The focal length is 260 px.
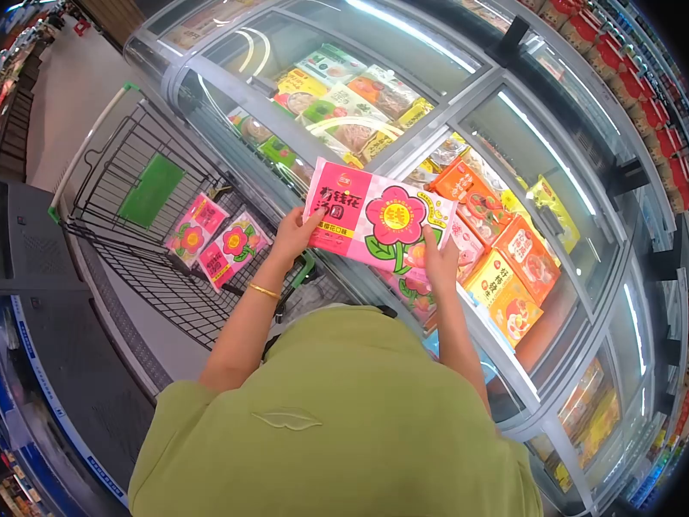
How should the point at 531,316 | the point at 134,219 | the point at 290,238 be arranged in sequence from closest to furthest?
the point at 290,238
the point at 531,316
the point at 134,219

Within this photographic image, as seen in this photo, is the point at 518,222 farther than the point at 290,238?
Yes

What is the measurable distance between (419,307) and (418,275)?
344mm

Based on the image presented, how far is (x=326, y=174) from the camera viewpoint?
477mm

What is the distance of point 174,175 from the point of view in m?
0.79

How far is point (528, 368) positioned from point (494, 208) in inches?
20.37

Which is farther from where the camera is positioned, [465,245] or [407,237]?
[465,245]

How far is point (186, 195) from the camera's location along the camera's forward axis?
89.6 centimetres

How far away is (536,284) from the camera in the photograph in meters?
0.70

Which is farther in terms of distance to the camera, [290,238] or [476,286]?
[476,286]

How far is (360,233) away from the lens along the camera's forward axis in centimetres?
47.4

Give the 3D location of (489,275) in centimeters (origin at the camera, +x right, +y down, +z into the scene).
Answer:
(42.4, 4.8, 68.4)

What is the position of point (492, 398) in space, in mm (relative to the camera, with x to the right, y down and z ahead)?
(447, 409, 612)

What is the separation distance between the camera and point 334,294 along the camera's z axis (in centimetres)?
139.6

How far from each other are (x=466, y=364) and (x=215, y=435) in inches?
14.52

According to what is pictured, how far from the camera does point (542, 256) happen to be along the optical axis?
28.12 inches

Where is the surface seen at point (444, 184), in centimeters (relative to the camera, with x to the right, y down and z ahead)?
(31.3, -23.0, 76.0)

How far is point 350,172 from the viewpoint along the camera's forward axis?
1.548 ft

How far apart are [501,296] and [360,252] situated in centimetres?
50.3

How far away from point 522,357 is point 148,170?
138.8 centimetres

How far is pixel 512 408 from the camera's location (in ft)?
1.71

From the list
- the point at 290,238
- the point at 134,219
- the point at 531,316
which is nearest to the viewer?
the point at 290,238

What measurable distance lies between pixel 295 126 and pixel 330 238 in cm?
25.9
